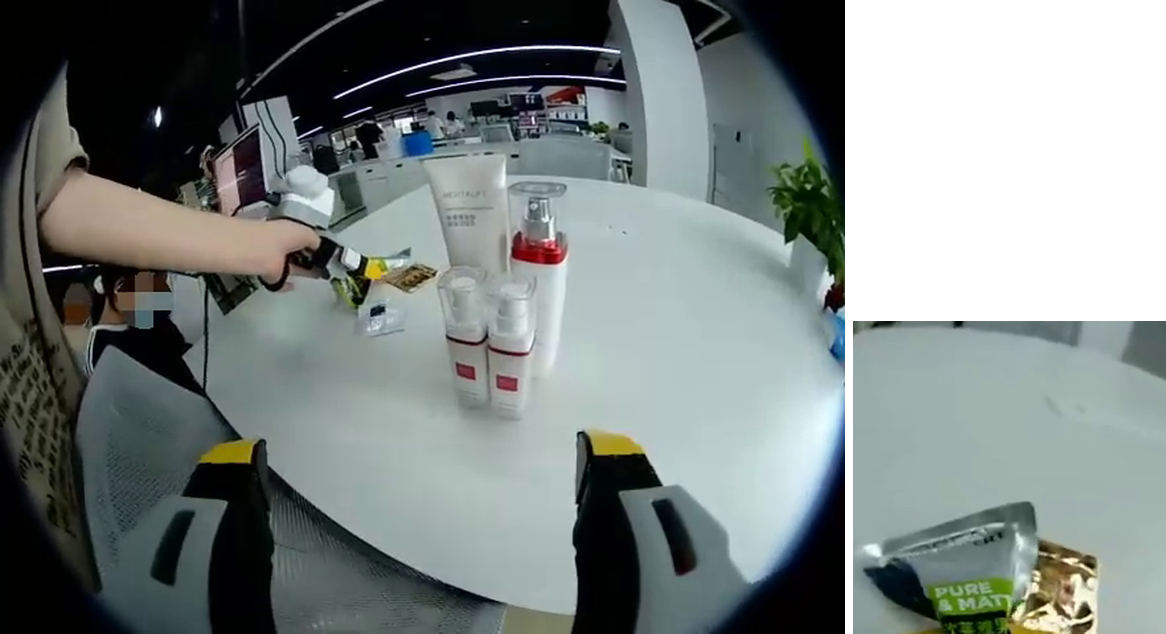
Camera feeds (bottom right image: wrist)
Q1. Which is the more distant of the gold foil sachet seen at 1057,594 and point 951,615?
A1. the gold foil sachet seen at 1057,594

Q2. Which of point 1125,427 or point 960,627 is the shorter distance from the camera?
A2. point 960,627

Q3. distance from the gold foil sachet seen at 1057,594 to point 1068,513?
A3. 7.3cm

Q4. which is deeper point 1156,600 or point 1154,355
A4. point 1154,355

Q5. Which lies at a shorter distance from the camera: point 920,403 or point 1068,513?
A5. point 1068,513

